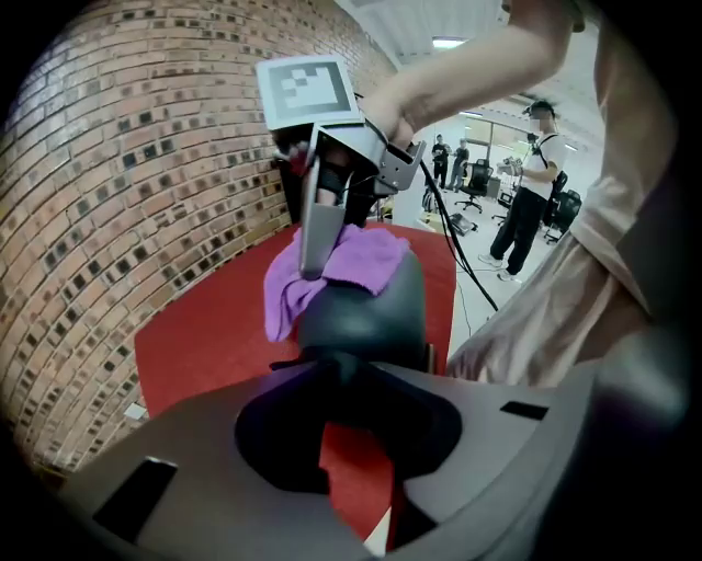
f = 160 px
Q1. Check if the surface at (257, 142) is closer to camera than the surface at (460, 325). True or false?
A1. true

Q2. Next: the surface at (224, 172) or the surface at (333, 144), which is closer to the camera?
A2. the surface at (333, 144)

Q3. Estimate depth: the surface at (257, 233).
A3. 77.2 cm

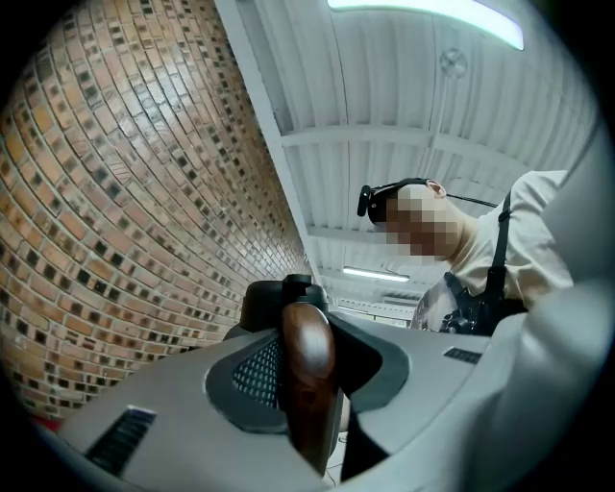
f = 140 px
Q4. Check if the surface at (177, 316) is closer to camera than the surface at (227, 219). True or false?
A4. true

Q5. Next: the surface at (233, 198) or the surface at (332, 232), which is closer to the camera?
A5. the surface at (233, 198)

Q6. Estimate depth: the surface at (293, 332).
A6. 8.0 cm

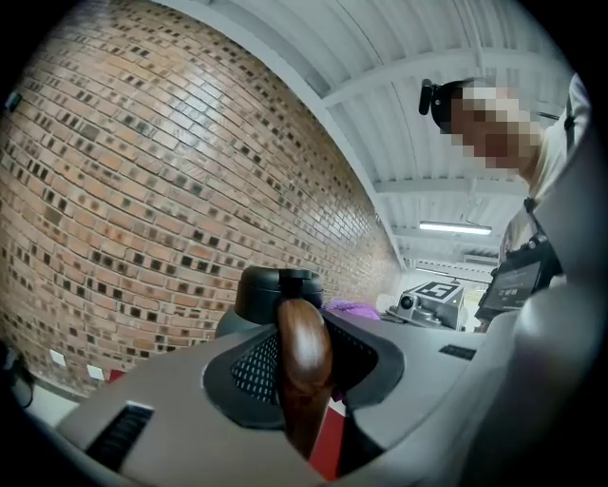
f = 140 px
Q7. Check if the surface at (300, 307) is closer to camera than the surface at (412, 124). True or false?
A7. true

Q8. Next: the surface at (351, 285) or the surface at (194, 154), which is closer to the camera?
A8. the surface at (194, 154)

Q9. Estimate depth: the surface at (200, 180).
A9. 54.1 cm

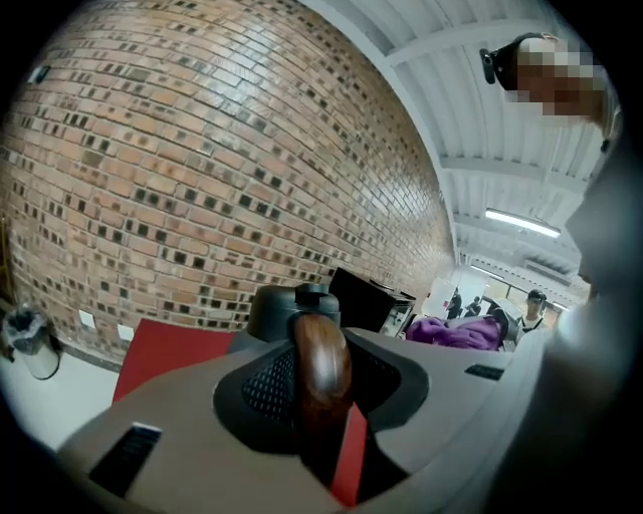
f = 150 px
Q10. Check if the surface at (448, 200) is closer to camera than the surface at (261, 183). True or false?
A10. false

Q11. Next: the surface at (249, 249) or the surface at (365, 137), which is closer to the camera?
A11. the surface at (249, 249)

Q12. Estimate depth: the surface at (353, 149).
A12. 74.6 cm

